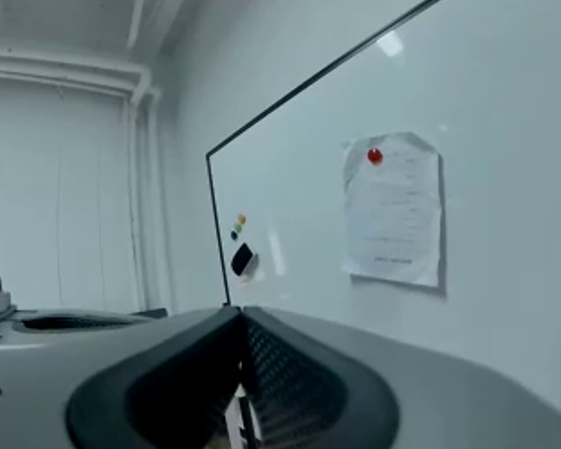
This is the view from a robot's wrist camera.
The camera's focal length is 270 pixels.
> Find the depth of the paper at (392, 211). Use m.
Around 0.54 m
> what depth is the spot at (55, 320) at
Use m.
Around 0.14 m
> Measured from the camera, is the spot at (148, 202) farther than the spot at (385, 199)? (yes/no)
Yes
> At what distance from the camera does the spot at (338, 110) appear? Use m.
Around 0.60 m
> nearer the camera? the spot at (36, 210) or the spot at (177, 87)
The spot at (36, 210)
> Looking at this photo, what's the depth of the spot at (127, 237)? Use m.
Around 1.78 m
